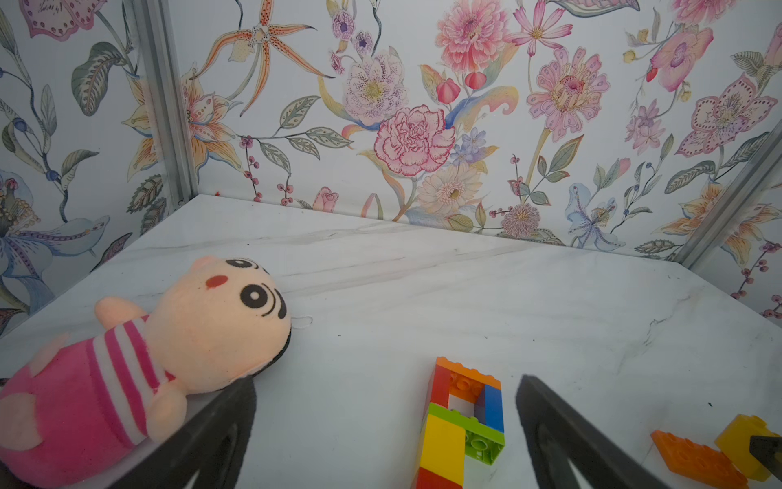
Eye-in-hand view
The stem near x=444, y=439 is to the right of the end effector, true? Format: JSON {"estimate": true}
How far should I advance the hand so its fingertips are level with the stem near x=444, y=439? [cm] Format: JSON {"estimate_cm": 6}
